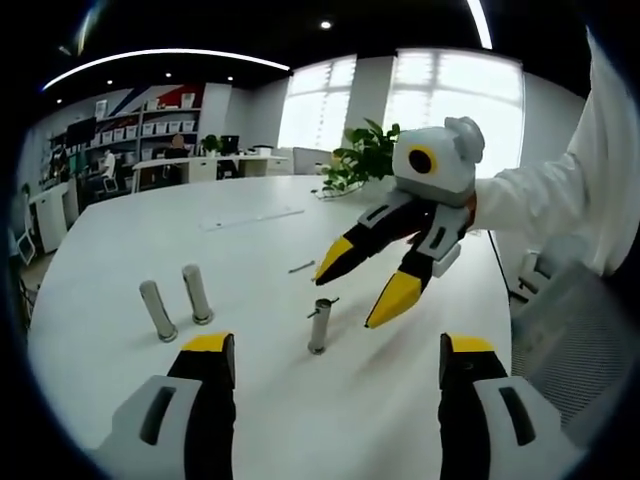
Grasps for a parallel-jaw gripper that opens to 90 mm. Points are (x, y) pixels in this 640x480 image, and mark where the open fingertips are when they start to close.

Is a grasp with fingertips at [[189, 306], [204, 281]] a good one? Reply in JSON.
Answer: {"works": true}

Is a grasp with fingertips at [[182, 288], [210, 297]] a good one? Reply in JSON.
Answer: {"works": true}

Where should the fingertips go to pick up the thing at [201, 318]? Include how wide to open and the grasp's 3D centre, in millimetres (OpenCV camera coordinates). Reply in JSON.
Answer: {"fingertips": [[178, 296], [213, 288]], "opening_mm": 41, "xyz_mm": [-145, 51, 184]}

